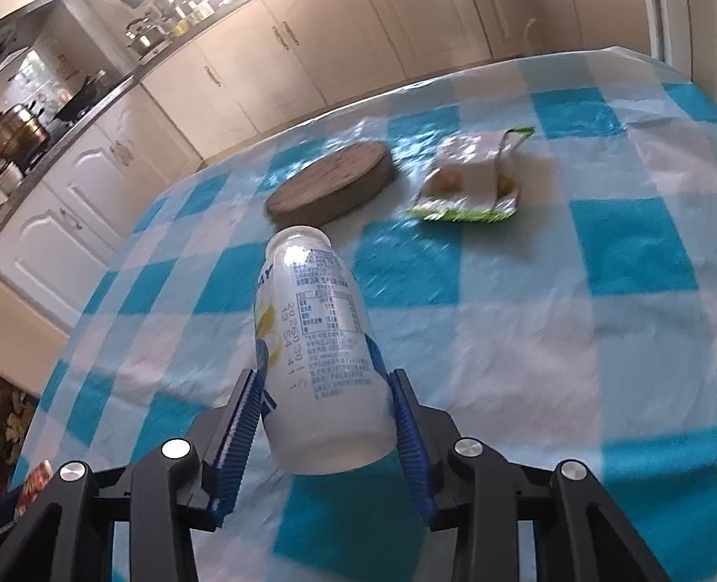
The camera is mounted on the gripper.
The range from the camera to pixel <406, 525> is 10.2 cm.
Pixel <627, 275> lies at a distance from pixel <528, 154> of about 9.5 cm.
Looking through the camera, pixel <36, 257> is about 98.4 cm away.
The direct distance between pixel <493, 220> and pixel <134, 48> works out to 236.2 cm.
Looking through the camera, pixel <111, 185> is about 132.9 cm away.
Weighing pixel <134, 48> against pixel <627, 275> for camera distance, the nearer is pixel <627, 275>.
The picture puts pixel <528, 154> at a depth of 17.9 cm.
Pixel <111, 185> and pixel <406, 525> sit about 176.8 cm from each other.
